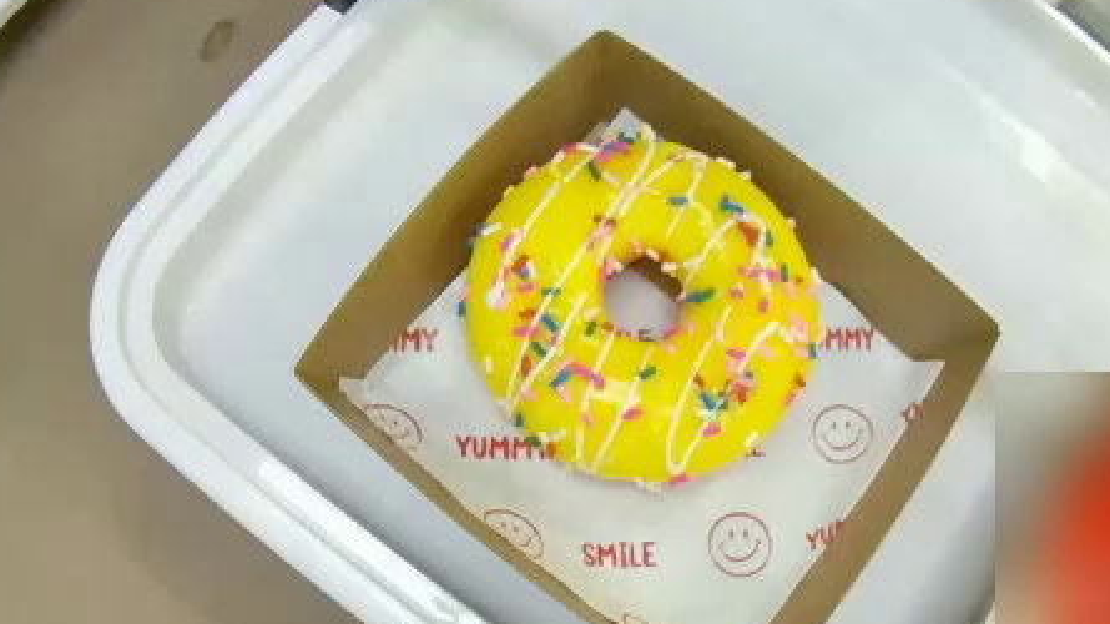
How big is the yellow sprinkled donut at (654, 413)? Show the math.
True span: about 9.0 cm
Edge pixels: (524, 179), (758, 442)
Span in the image = sqrt((758 - 524)^2 + (442 - 179)^2) = 352 px
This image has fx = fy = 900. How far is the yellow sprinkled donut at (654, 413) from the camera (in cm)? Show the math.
Depth = focal length * true span / span in the image = 900 * 9.0 / 352 = 23.0 cm
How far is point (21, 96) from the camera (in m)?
0.245
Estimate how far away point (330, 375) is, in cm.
22.2
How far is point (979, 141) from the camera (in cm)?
28.1
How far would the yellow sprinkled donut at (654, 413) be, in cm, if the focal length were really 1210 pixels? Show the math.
Depth = focal length * true span / span in the image = 1210 * 9.0 / 352 = 30.9 cm
